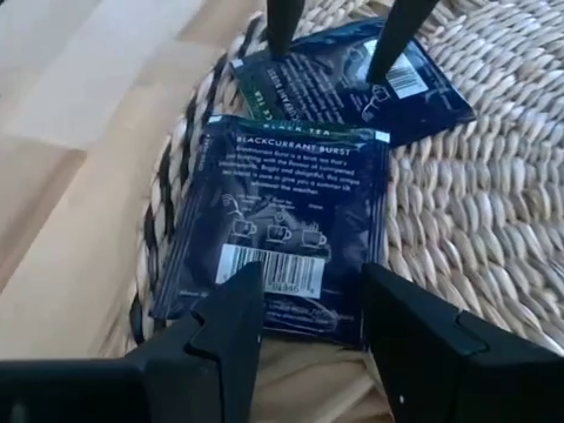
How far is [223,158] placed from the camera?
0.126 metres

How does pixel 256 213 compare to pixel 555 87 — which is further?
pixel 555 87

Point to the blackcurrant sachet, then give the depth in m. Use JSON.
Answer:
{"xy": [281, 200], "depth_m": 0.119}

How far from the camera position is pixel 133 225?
4.94 inches

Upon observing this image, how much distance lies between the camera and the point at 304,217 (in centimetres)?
11.6

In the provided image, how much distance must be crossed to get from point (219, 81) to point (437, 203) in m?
0.094

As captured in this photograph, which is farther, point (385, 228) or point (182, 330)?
point (385, 228)

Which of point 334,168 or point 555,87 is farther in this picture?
point 555,87

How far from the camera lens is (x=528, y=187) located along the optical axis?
0.409 ft

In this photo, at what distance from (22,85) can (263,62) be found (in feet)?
0.333

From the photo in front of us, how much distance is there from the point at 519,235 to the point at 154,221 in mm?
113

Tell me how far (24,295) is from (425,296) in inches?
4.51

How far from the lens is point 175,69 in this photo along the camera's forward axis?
158 millimetres

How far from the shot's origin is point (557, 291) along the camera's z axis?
0.108 m

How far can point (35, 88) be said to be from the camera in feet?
0.514

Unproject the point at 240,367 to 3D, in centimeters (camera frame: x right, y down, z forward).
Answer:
(-0.8, 3.0, 7.3)

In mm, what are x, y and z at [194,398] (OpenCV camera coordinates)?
(-11, 23, 46)

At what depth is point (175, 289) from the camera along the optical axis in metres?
0.108
